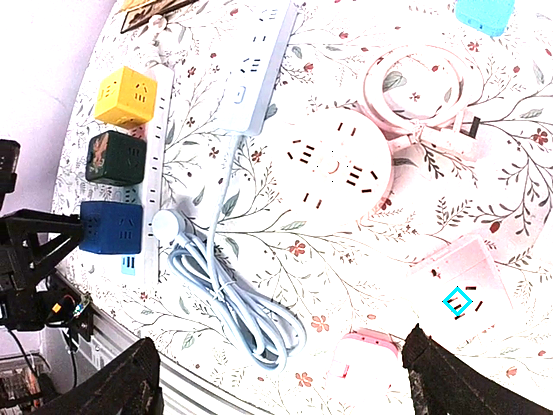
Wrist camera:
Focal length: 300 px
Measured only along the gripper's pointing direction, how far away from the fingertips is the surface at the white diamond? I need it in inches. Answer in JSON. {"answer_in": 6.5}
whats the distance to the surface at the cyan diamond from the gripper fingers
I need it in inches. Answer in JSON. {"answer_in": 5.1}
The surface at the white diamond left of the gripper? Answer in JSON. {"answer": false}
